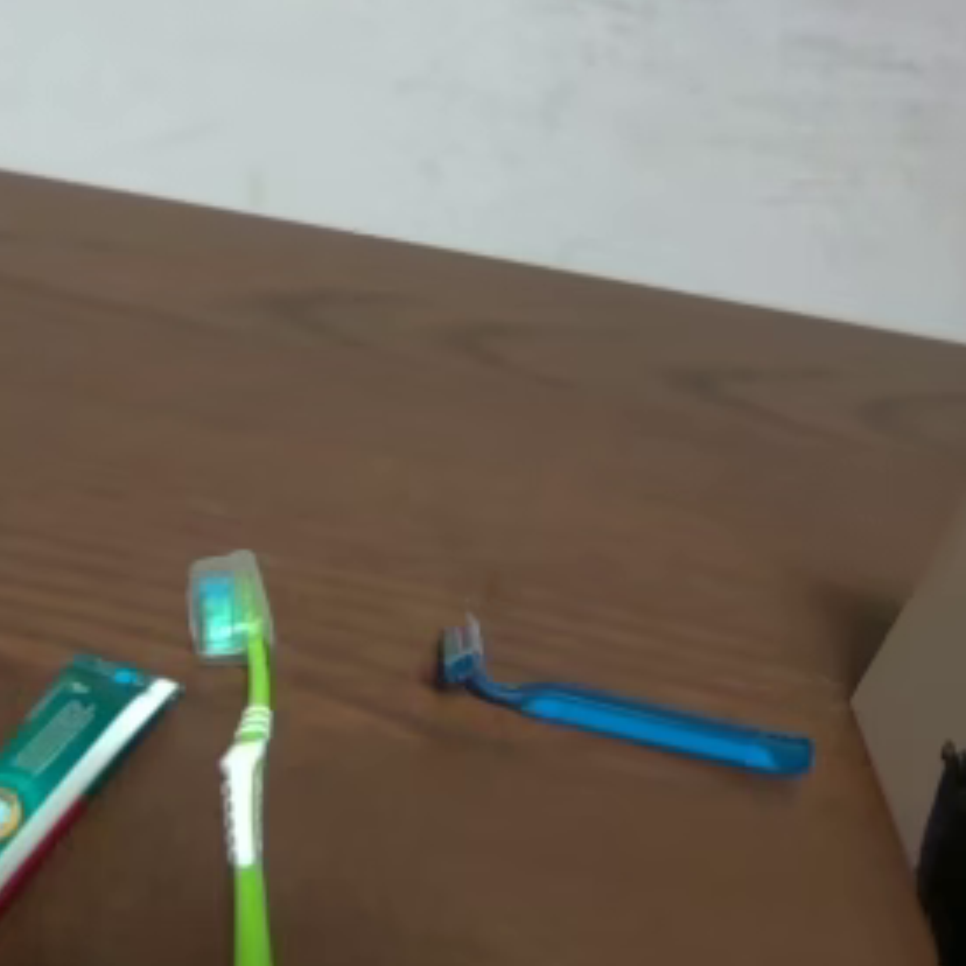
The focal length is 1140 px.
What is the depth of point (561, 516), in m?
0.428
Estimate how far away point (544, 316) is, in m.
0.570
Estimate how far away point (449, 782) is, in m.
0.312
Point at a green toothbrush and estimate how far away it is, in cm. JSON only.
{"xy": [232, 628], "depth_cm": 33.2}
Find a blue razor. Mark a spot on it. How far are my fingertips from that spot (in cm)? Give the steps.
Where the fingertips would meet: pixel (351, 821), depth ~ 9.5 cm
Blue razor: pixel (670, 729), depth ~ 33.2 cm
Ahead = object depth - fingertip depth = 33.2 - 9.5 = 23.7 cm
Right of the fingertips ~ 9.1 cm
Down from the fingertips ~ 5.7 cm
Total distance = sqrt(ahead**2 + right**2 + down**2) = sqrt(23.7**2 + 9.1**2 + 5.7**2) = 26.0 cm
